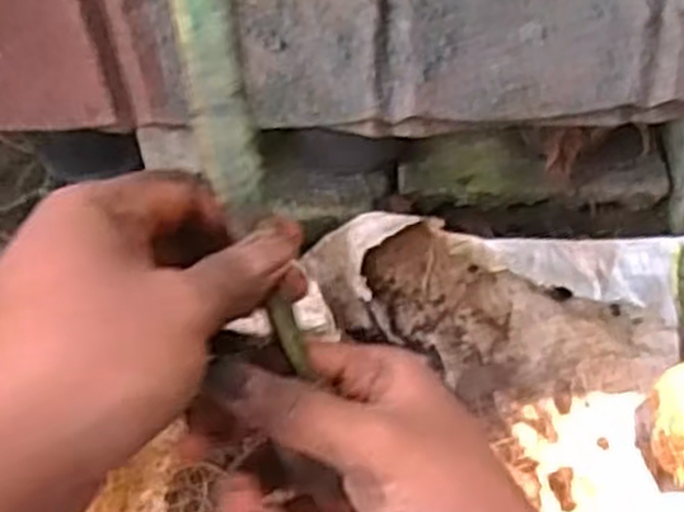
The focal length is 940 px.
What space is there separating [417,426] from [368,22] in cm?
41.0

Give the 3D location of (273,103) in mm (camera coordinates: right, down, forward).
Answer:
(-49, -112, 722)

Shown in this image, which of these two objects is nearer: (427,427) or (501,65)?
(427,427)

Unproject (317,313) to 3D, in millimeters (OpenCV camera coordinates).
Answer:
(-21, 53, 855)

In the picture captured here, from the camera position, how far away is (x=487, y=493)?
0.327m

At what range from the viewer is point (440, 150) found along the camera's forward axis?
0.985m

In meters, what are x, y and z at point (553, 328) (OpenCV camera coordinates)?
(0.203, 0.070, 0.883)

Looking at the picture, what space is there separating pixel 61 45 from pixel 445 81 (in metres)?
0.272

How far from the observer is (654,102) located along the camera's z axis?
0.723m

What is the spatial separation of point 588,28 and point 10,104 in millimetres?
429

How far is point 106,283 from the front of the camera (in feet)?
0.899

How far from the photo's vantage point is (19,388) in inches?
9.72

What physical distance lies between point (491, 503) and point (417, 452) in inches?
1.29

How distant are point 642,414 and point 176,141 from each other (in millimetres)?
488

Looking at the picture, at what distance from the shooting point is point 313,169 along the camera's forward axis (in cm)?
95.6

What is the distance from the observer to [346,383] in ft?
1.200

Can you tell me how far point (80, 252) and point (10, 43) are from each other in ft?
1.548

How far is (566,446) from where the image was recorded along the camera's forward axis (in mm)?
824

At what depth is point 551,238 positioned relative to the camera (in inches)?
38.27
